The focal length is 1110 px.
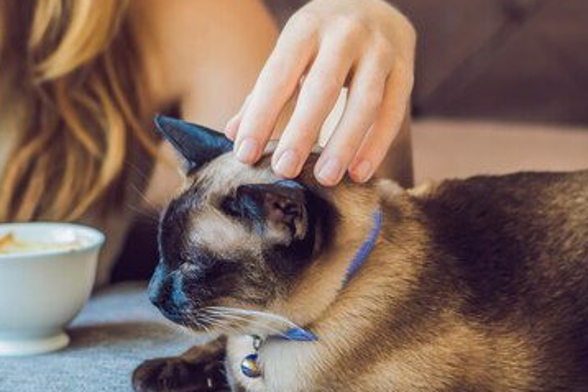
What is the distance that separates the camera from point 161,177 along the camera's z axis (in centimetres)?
130

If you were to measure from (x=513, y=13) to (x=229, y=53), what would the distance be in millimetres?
466

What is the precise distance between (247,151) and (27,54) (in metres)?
0.60

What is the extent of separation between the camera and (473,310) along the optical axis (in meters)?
0.74

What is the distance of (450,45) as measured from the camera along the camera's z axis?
1.50m

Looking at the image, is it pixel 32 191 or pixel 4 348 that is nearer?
pixel 4 348

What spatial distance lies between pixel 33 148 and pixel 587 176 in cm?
60

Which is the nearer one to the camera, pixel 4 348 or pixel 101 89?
pixel 4 348

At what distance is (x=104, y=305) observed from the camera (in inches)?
44.0

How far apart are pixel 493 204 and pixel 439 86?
741 mm

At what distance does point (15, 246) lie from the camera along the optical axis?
936 mm

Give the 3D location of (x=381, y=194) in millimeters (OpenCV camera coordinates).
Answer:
(59, -1, 759)

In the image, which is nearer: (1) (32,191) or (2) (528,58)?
(1) (32,191)

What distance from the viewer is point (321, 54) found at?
737 millimetres

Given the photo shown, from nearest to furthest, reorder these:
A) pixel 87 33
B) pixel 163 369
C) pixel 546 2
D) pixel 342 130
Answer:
pixel 342 130
pixel 163 369
pixel 87 33
pixel 546 2

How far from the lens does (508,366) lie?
737mm

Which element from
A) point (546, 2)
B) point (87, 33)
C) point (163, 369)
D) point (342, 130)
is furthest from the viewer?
point (546, 2)

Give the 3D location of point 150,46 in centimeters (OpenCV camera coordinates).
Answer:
(-16, -17, 126)

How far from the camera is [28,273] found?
0.87m

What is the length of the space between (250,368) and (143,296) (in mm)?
399

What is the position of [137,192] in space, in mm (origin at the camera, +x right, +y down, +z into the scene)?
(-172, -4, 1210)

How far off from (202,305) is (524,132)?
0.84 meters

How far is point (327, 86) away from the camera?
71 cm
